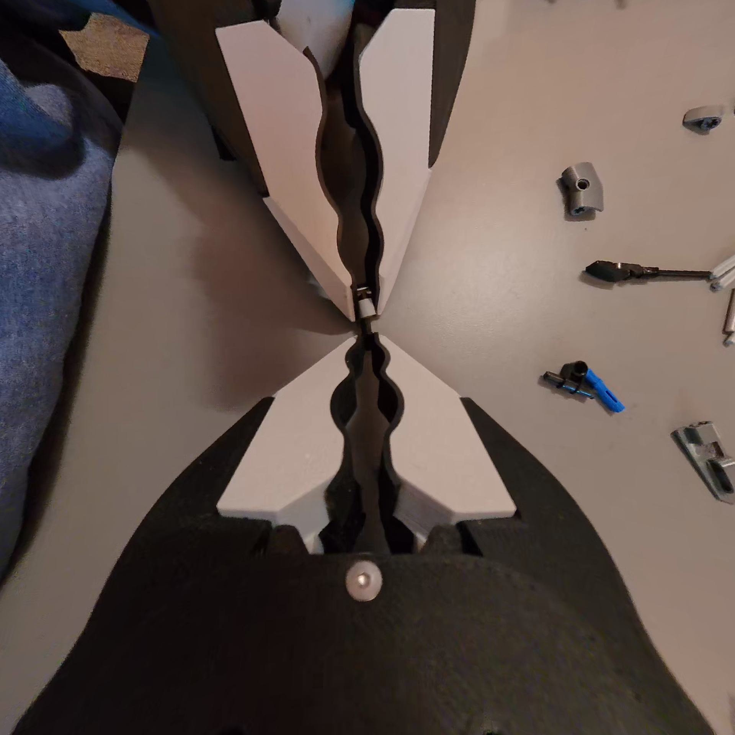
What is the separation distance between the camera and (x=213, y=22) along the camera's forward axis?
3.28 inches

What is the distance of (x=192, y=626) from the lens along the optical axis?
4.4 centimetres

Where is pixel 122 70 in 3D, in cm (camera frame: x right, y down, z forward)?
(-82.9, -100.5, 104.4)

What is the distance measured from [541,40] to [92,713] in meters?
0.30

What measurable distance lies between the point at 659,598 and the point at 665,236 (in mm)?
173

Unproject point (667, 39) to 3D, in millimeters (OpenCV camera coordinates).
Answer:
(170, -185, 174)

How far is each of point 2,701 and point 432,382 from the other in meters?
0.24

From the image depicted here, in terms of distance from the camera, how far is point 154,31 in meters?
0.16

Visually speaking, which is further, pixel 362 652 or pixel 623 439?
pixel 623 439

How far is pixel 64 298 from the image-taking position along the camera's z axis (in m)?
0.14

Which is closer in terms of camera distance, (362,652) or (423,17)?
(362,652)

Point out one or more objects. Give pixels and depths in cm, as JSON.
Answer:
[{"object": "thin black pin", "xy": [366, 325], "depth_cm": 15.4}, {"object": "shiny metal screw", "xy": [364, 581], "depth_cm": 5.3}]

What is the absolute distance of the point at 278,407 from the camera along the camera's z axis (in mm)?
90

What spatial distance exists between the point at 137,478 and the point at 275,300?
4.37 inches

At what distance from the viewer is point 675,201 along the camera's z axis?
16.2cm

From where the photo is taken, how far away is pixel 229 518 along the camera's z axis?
62 millimetres

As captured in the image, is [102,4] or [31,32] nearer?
[102,4]

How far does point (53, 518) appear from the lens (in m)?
0.15
